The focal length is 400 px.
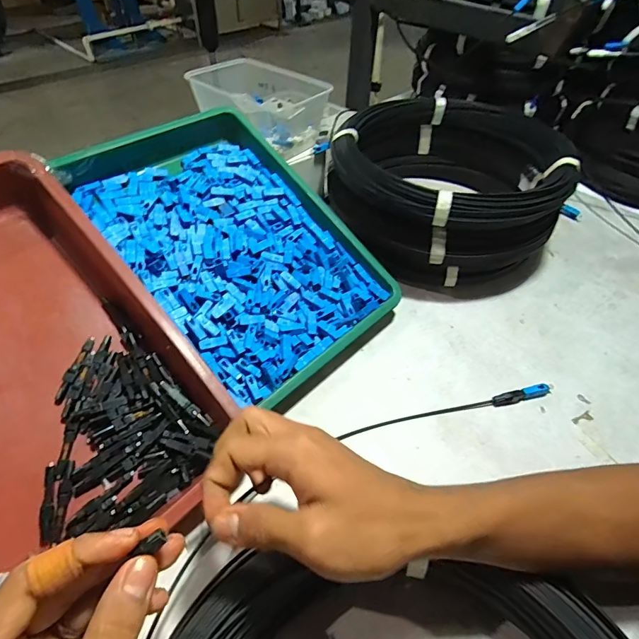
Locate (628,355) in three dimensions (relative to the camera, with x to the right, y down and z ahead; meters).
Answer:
(0.335, 0.040, 0.437)

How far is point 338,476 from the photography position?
0.21 meters

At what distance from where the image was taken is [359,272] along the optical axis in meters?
0.46

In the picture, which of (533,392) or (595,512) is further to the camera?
(533,392)

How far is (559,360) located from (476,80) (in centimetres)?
50.2

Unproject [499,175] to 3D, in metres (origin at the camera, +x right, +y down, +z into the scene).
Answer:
(0.261, -0.208, 0.585)

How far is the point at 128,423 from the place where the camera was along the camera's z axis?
33.6 cm

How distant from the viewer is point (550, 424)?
375 mm

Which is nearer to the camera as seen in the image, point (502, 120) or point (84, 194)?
point (84, 194)

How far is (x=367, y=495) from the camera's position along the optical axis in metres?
0.21

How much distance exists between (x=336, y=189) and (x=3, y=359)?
1.253 ft

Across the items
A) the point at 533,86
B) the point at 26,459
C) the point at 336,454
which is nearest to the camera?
the point at 336,454

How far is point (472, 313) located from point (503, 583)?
0.29m

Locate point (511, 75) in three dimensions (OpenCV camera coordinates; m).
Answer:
(0.320, -0.408, 0.675)

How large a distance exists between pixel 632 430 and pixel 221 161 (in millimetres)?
512

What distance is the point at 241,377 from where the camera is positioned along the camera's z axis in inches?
14.65

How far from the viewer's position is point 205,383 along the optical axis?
0.33m

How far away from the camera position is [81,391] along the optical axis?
1.111 feet

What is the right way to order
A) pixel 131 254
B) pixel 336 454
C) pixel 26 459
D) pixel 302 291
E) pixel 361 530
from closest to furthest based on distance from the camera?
pixel 361 530
pixel 336 454
pixel 26 459
pixel 131 254
pixel 302 291

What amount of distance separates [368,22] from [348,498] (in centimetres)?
84.9

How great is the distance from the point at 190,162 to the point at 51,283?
20.4 centimetres

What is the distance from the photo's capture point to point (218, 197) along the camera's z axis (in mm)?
463

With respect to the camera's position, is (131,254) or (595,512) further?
(131,254)
